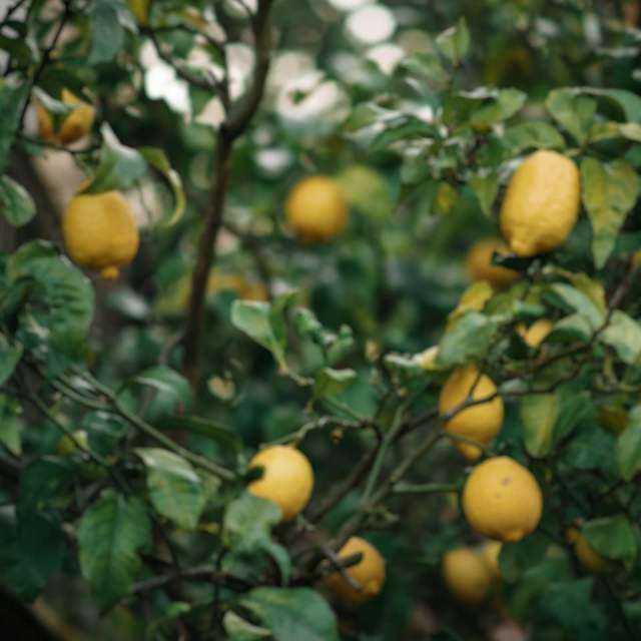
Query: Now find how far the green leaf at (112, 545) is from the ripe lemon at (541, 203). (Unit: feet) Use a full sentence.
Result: The ripe lemon at (541, 203) and the green leaf at (112, 545) are 1.5ft apart.
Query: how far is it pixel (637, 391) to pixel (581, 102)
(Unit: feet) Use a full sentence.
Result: A straight line from pixel (637, 391) to pixel (581, 102) would be 0.8ft long.
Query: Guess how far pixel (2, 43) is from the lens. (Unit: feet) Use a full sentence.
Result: From the lens, pixel (2, 43) is about 4.4ft away.
